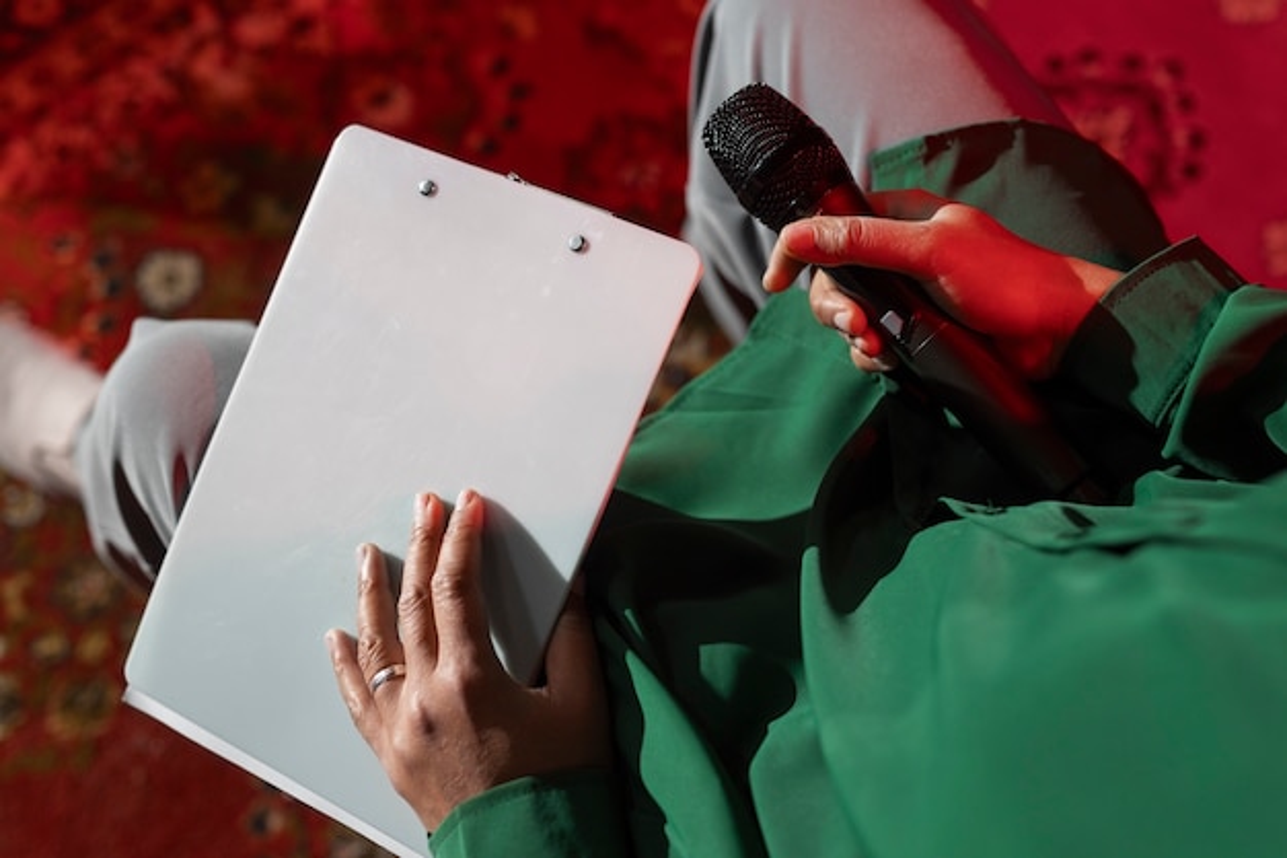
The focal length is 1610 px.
What's the depth to the microphone handle?
Answer: 745 mm
What's the distance from my viewpoint to the microphone mesh head?
Answer: 729 mm
How long is the microphone at (885, 297), measured along its longest visible side?
Answer: 252 mm
How wide is the microphone mesh head, so I know how far to open the claw?
Answer: 48 mm
I'm curious how long the microphone handle is.
Answer: 183 mm
